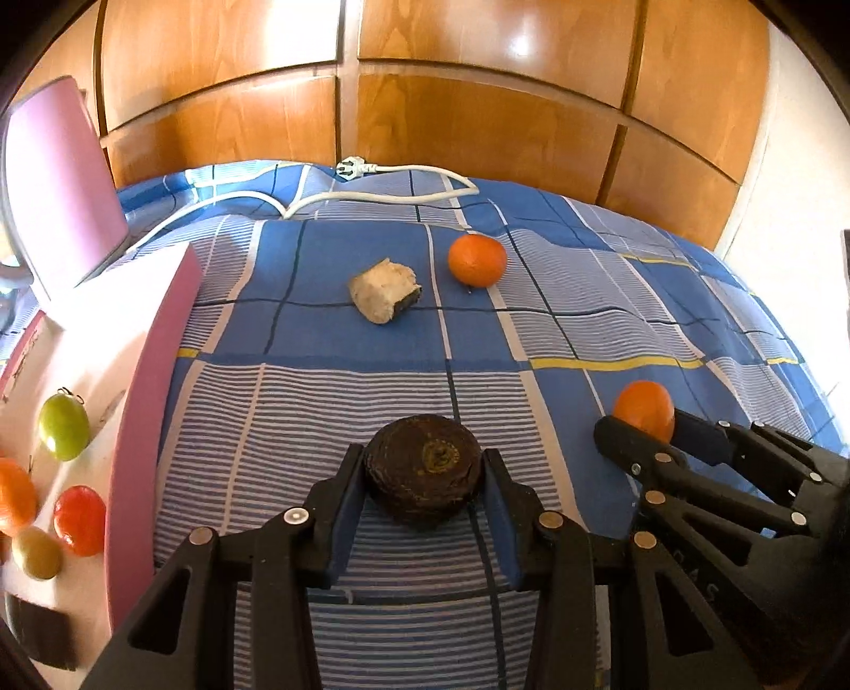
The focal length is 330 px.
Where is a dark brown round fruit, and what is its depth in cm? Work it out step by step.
Location: (423, 460)
Edge pixels: (383, 427), (462, 506)
Apparent size = sqrt((462 - 383)^2 + (506 - 427)^2) = 112 px
Actual size ≈ 3.8 cm
Distance = focal length * actual size / apparent size = 330 * 3.8 / 112 = 11.2 cm
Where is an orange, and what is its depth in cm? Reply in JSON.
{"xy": [476, 257], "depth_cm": 19.7}
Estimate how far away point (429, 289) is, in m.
0.209
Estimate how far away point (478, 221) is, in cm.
28.0
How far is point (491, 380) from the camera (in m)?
0.161
